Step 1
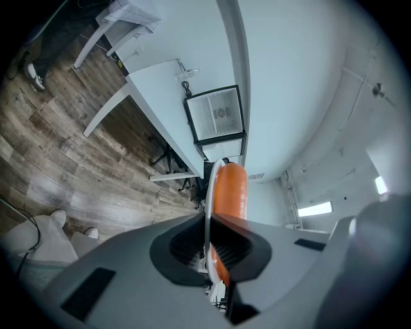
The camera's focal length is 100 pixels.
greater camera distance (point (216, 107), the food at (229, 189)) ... point (216, 107)
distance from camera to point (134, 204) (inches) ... 35
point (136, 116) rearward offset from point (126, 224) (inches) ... 11
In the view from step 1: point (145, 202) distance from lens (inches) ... 41
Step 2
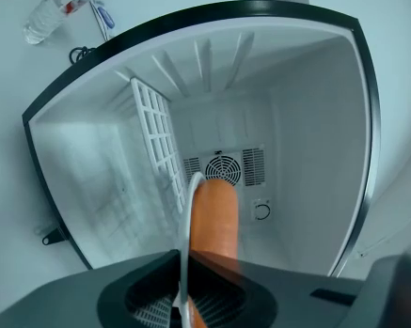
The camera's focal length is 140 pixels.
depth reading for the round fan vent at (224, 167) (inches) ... 13
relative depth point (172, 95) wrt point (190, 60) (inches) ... 4
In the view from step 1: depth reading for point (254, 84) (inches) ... 36
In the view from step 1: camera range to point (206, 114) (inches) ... 38
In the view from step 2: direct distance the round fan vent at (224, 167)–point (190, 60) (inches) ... 9
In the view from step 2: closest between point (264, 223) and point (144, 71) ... point (144, 71)
